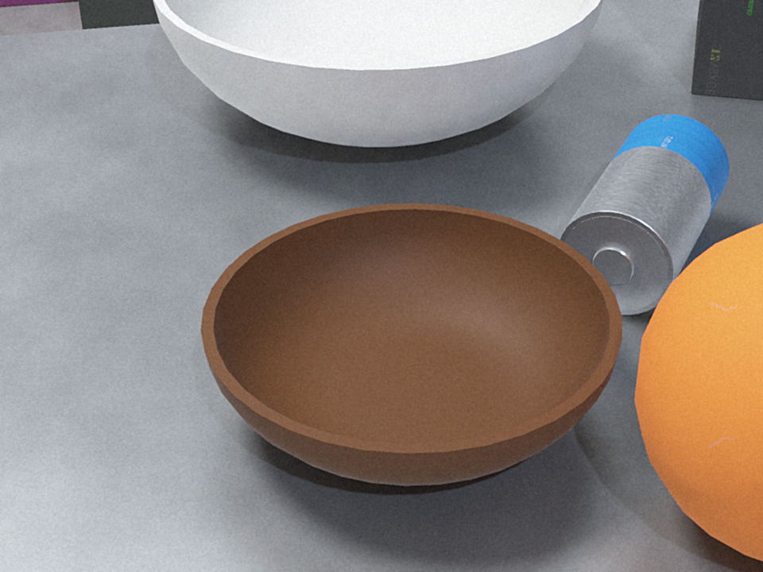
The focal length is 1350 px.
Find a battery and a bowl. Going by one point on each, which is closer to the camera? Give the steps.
Battery: pixel (650, 208), depth ≈ 36.1 cm
Bowl: pixel (377, 40), depth ≈ 51.4 cm
Depths: 36.1 < 51.4
Answer: battery
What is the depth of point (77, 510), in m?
0.32
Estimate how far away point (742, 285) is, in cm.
27.0
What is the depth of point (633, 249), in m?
0.36
